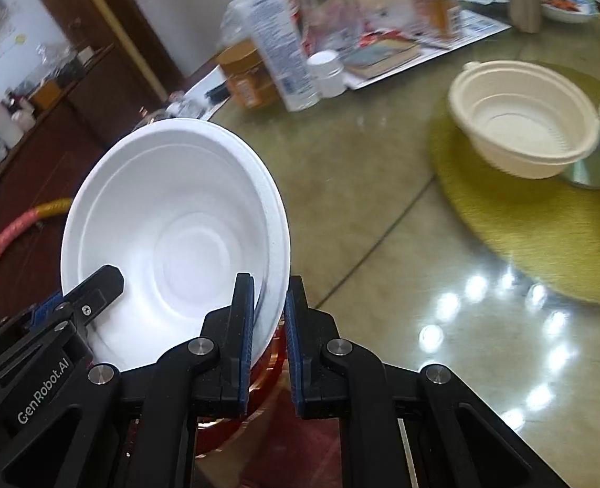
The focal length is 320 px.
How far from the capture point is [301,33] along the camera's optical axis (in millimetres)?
358

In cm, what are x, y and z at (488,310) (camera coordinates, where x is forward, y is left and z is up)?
(21.7, -14.6, -5.4)

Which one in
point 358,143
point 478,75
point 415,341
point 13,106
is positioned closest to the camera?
point 415,341

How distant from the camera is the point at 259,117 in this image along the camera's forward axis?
0.44 m

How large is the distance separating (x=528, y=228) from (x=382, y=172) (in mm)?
159

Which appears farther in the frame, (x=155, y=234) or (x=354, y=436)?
(x=155, y=234)

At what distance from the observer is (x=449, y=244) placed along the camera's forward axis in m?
0.26

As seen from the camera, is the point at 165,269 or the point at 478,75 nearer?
the point at 165,269

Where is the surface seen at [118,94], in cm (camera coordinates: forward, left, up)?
(113.5, 78.1, 63.7)

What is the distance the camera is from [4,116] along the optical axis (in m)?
0.69

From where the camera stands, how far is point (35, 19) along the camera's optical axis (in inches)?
30.18

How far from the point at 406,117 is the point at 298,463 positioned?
0.36m

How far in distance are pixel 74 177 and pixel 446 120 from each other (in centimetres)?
116.3

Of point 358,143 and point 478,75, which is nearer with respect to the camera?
point 478,75

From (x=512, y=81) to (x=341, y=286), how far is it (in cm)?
26.8

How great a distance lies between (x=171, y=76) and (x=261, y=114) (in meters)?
1.40

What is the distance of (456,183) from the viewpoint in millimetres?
259

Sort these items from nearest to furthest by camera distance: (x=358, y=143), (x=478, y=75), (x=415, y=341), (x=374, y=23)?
1. (x=415, y=341)
2. (x=478, y=75)
3. (x=358, y=143)
4. (x=374, y=23)

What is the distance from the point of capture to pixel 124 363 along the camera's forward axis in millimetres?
145

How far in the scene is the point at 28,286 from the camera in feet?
2.47

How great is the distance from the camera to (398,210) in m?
0.29

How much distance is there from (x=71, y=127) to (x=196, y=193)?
3.821 feet

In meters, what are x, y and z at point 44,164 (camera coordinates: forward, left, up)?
(0.831, 0.871, 0.251)
